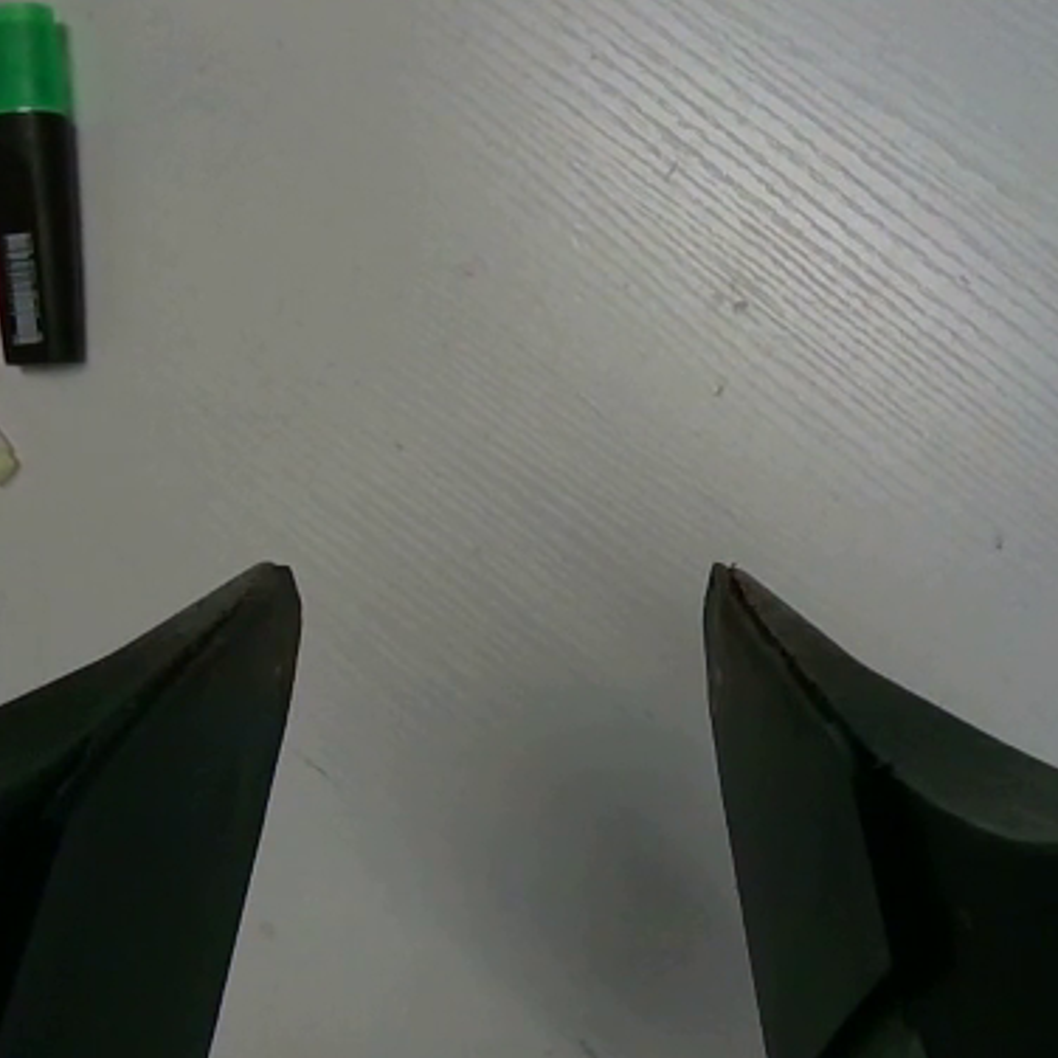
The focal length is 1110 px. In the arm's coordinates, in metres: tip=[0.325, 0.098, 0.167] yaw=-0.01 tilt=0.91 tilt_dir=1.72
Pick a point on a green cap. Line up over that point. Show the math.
Green cap: pixel (18, 37)
Going straight down, the gripper lands at: (635, 534)
Gap right in the image ~ -0.178 m
Gap up in the image ~ 0.142 m
Image right, in the arm's axes = (cos(yaw), sin(yaw)) = (cos(-0.01), sin(-0.01)) = (1.000, -0.010)
Image up, in the arm's axes = (-sin(yaw), cos(yaw)) = (0.010, 1.000)
Move = gap right * image right + gap up * image up = -0.178 * (1.000, -0.010) + 0.142 * (0.010, 1.000) = (-0.177, 0.144) m
New position = tip + move = (0.325, 0.098) + (-0.177, 0.144) = (0.148, 0.242) m
Distance to move = sqrt((-0.177)**2 + 0.144**2) = 0.228 m
Lined up to begin with (within 0.02 m)? 0.228 >= 0.02, so no
